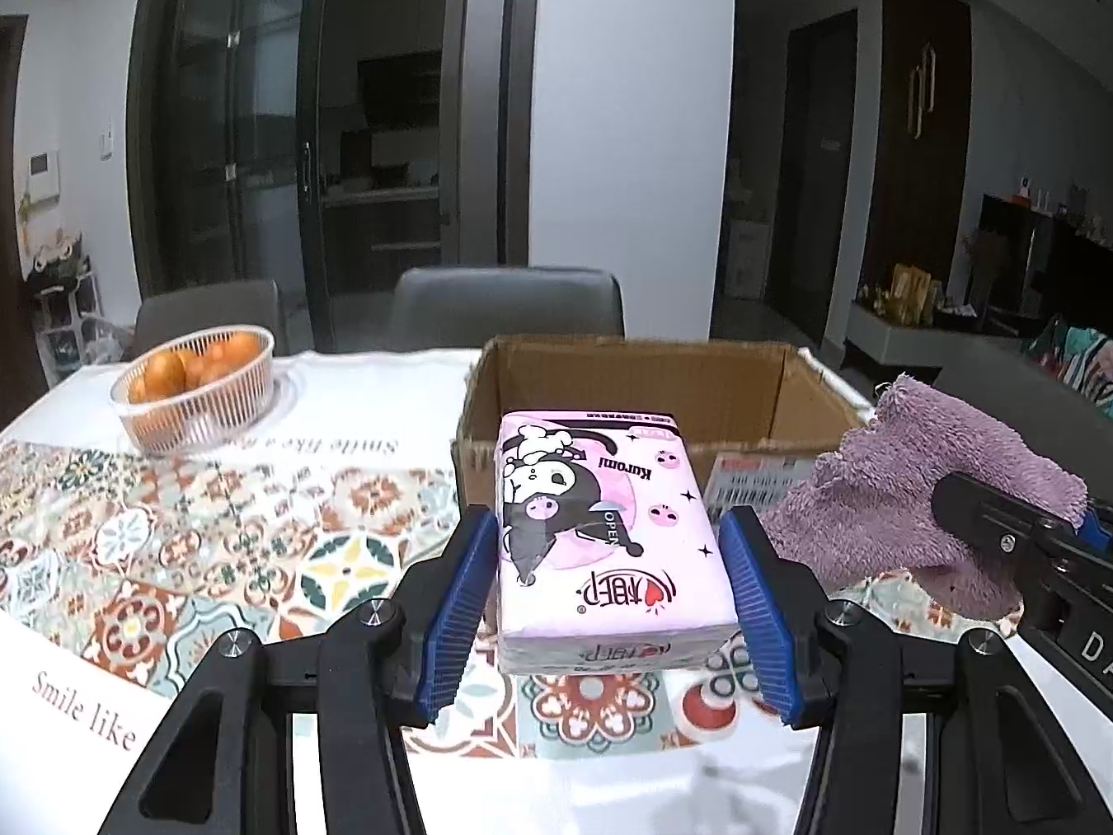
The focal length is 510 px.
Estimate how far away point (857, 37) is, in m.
2.058
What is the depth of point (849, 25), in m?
2.094
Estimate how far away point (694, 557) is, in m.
0.104
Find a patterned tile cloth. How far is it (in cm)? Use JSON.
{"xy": [273, 532], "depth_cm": 35.8}
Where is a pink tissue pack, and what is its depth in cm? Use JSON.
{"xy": [612, 569], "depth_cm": 10.1}
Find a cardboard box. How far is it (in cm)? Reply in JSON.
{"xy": [753, 412], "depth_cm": 39.9}
